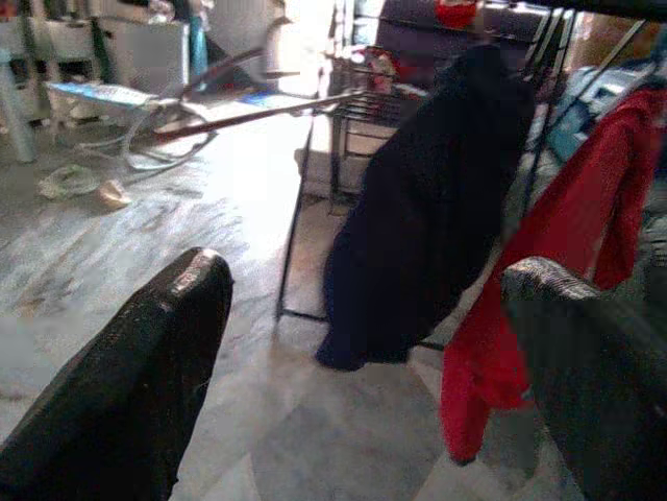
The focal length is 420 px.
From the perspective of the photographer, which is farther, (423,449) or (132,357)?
(423,449)

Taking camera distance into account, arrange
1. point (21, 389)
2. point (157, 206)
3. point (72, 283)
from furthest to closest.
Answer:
point (157, 206) → point (72, 283) → point (21, 389)

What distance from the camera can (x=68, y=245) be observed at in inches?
49.88

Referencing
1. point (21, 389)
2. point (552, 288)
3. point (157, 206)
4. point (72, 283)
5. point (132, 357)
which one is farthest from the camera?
point (157, 206)

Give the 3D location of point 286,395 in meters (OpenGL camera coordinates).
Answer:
(-0.105, -0.323, -0.922)

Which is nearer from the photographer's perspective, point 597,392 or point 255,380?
point 597,392

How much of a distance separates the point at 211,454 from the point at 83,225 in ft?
3.069

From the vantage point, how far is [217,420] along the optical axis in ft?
2.799

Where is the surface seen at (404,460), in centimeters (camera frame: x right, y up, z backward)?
(13.9, -42.1, -83.2)

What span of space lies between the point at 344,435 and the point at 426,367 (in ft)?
0.938

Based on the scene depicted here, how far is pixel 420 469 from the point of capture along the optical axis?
0.823 meters

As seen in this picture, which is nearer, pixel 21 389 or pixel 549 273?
pixel 549 273

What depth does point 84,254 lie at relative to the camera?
48.95 inches

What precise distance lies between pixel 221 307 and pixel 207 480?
805mm

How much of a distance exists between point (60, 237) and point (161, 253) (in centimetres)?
31.3

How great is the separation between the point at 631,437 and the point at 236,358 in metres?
0.991

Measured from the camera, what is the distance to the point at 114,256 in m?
1.252

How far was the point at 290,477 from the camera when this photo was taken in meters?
0.779

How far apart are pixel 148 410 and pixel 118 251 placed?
53.91 inches

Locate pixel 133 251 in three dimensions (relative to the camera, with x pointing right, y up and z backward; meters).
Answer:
(-0.612, -0.014, -1.290)

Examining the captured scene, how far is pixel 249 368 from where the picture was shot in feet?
3.170

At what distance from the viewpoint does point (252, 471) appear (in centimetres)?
78.1

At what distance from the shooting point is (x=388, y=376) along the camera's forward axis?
3.278 feet
